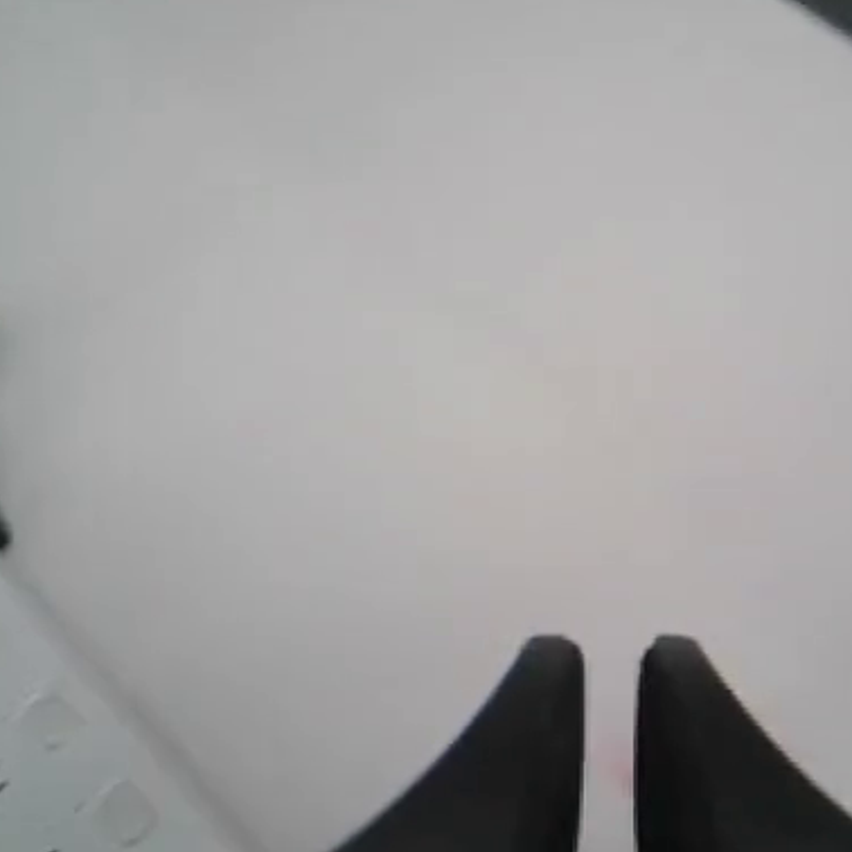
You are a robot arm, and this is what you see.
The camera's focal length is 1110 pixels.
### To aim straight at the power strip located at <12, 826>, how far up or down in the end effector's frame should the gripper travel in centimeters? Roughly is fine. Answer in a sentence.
It's 15cm down.

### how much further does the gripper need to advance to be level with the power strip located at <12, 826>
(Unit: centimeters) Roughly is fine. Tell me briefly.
18cm along the approach axis.

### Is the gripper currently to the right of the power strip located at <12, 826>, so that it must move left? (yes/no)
Yes

